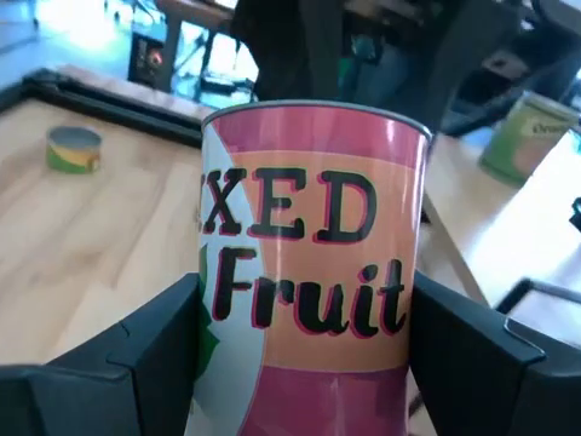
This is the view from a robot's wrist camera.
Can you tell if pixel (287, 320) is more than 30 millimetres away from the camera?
yes
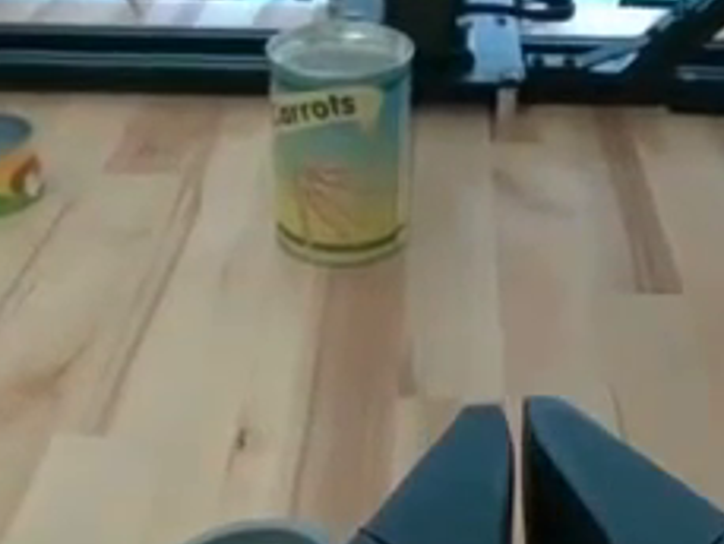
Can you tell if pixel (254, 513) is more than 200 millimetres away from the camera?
yes
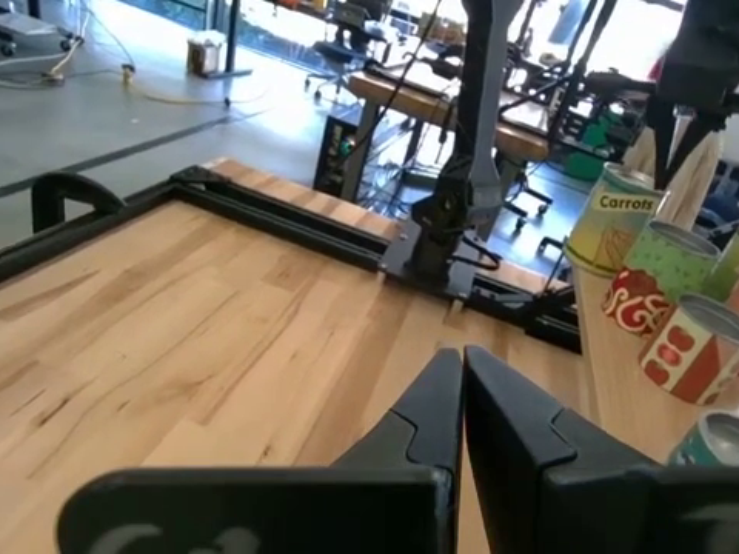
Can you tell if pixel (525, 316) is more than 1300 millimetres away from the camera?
no
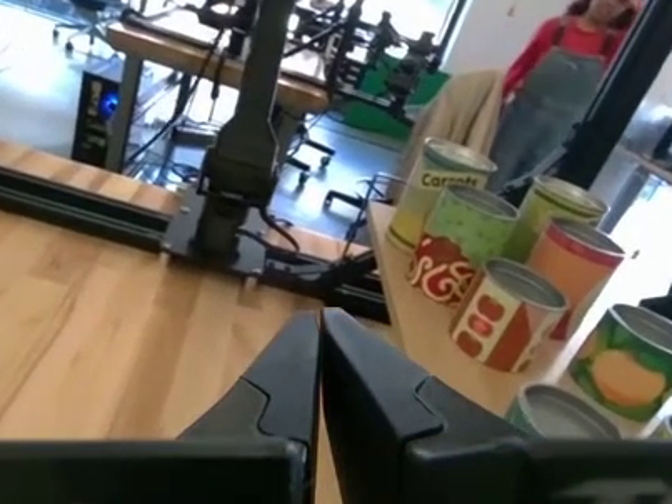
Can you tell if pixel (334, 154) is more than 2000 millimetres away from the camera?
yes
